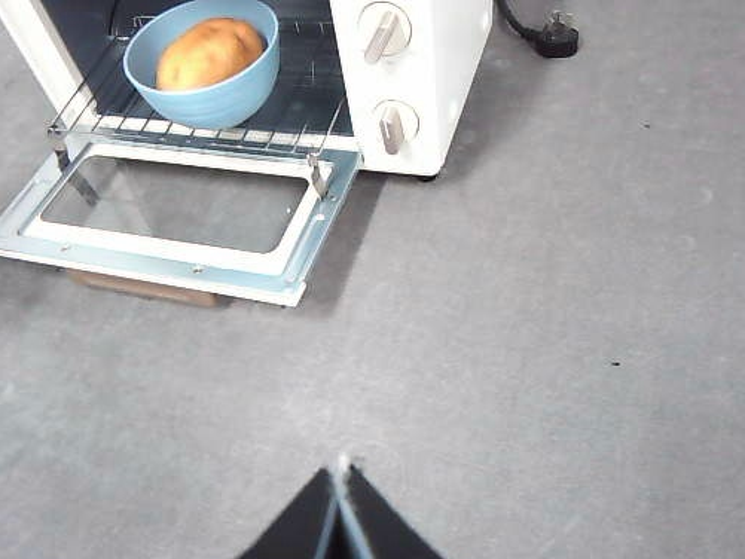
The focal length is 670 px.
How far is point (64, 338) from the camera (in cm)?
55.1
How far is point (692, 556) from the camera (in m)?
0.385
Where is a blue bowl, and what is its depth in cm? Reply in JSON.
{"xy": [222, 104], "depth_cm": 49.7}
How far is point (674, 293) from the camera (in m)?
0.480
